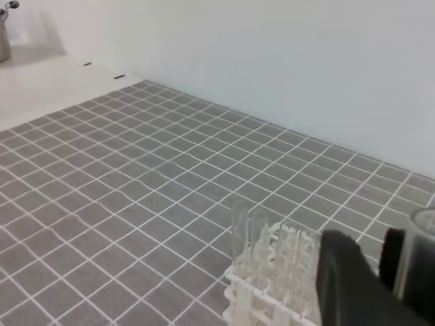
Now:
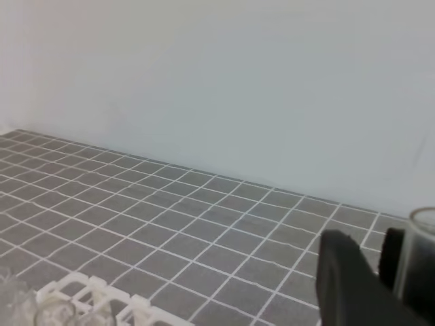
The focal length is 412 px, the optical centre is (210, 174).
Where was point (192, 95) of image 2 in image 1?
[320, 74]
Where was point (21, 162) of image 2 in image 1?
[162, 115]
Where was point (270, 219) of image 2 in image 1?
[384, 188]
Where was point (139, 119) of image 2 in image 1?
[265, 88]
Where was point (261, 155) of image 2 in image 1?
[375, 132]
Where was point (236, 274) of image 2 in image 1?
[366, 231]
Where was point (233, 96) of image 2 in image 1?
[360, 81]
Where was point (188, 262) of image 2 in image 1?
[327, 218]
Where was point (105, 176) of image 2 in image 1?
[237, 136]
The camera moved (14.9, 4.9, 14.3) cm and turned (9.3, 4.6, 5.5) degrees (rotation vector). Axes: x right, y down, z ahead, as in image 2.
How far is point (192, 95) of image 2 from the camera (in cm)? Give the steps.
In image 1: (320, 74)
Lens distortion: small
Corrected for the turn = (320, 74) rotated by (-9.3, -4.6, -5.5) degrees = (276, 136)
Shift in x = 276 - 192 = 84 px
Pixels from centre = 276 - 210 = 66 px
Depth = (focal length · move right - pixels from centre · move ahead) / shift = (412 · 14.9 - 66 · 14.3) / 84 = (6138.8 - 943.8) / 84 = 5195 / 84 = 61.8 cm
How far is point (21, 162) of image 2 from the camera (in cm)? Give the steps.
In image 1: (162, 115)
Lens distortion: small
Corrected for the turn = (162, 115) rotated by (-9.3, -4.6, -5.5) degrees = (126, 188)
Shift in x = 126 - 21 = 105 px
Pixels from centre = 126 - 210 = -84 px
Depth = (focal length · move right - pixels from centre · move ahead) / shift = (412 · 14.9 - (-84) · 14.3) / 105 = (6138.8 - (-1201.2)) / 105 = 7340 / 105 = 69.9 cm
